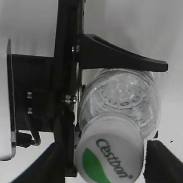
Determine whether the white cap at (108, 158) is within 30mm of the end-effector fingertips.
yes
